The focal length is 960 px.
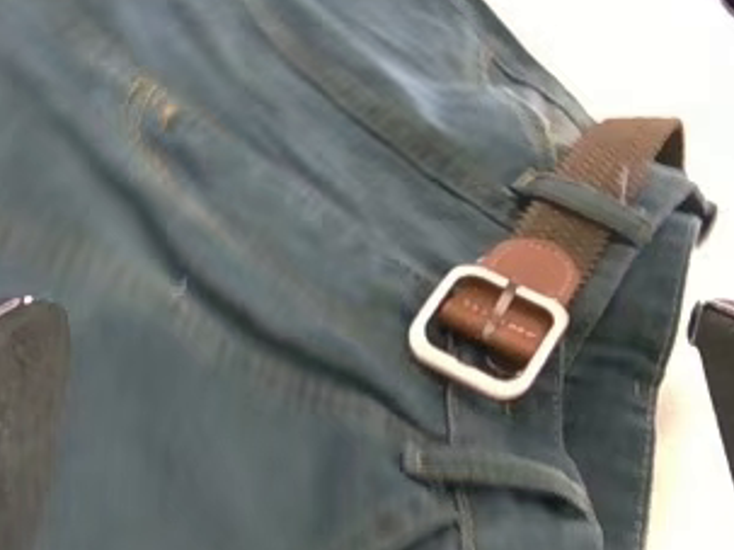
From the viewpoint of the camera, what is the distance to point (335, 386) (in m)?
0.265

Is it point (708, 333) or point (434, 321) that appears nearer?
point (708, 333)

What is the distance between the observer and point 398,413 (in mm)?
270

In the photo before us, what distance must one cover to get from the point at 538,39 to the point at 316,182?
0.748 ft

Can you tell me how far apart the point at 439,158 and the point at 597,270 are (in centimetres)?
7.1

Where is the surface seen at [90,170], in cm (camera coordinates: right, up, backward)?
(-8.1, 3.0, -27.5)

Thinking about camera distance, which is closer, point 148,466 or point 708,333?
point 708,333

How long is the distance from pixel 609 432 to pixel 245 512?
14.4 cm

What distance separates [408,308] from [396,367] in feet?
0.083

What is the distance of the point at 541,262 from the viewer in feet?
1.077

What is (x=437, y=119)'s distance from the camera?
1.216 feet

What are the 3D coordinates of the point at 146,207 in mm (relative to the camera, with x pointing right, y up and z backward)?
(-65, 20, -276)

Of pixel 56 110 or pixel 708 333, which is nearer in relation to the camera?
pixel 708 333

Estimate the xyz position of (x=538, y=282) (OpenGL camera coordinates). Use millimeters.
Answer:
(57, -2, -320)

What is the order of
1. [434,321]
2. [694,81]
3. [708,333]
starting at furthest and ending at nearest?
[694,81] → [434,321] → [708,333]

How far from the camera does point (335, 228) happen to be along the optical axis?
0.305 m

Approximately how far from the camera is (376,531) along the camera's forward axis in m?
0.244

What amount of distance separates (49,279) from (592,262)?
186 mm

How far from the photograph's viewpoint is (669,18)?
632mm

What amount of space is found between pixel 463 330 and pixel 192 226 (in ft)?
0.293

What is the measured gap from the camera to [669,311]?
347 millimetres

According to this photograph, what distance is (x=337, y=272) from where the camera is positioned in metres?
0.294

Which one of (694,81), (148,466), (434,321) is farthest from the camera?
(694,81)
